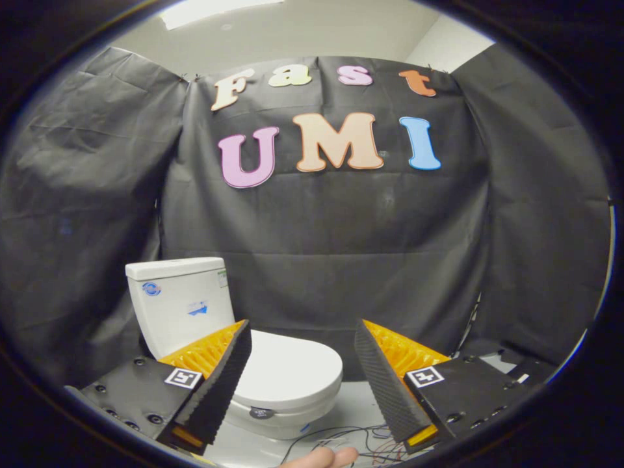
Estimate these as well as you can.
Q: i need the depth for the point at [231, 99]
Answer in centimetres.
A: 85.5
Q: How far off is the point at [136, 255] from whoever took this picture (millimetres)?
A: 678
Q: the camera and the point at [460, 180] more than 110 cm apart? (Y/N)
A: N
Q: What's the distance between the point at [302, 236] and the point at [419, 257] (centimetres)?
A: 50.2
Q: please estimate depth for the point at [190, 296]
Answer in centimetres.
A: 54.4
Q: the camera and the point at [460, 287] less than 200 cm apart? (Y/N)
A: Y
